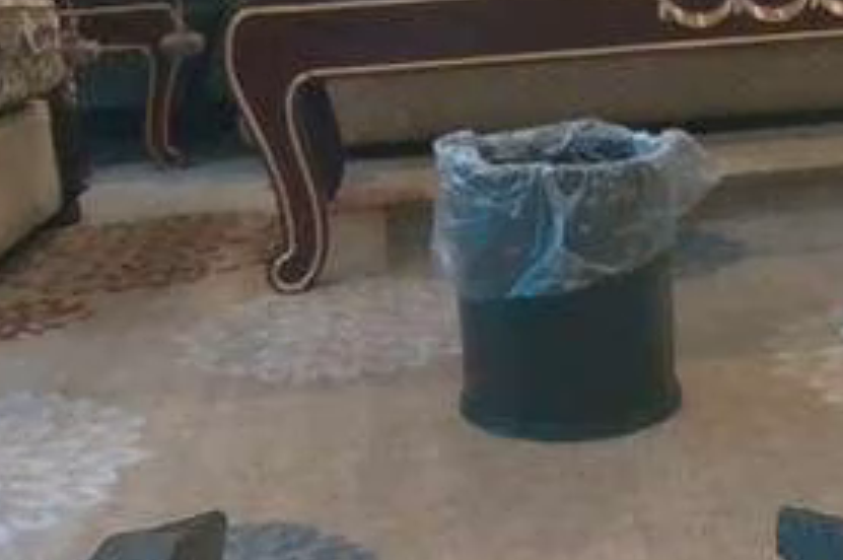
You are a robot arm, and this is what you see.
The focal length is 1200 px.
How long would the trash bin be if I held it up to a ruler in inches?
12.9

